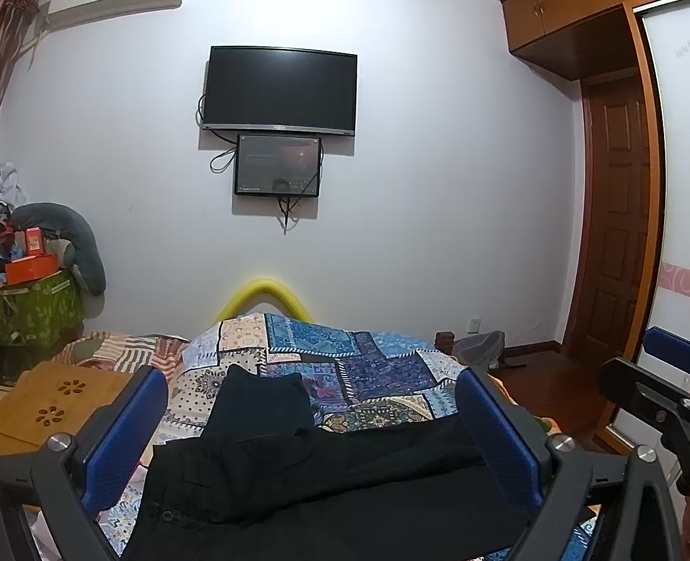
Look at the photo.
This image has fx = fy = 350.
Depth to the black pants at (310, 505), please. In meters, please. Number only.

0.39

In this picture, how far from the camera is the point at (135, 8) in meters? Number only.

1.16

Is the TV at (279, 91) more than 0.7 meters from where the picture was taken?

Yes

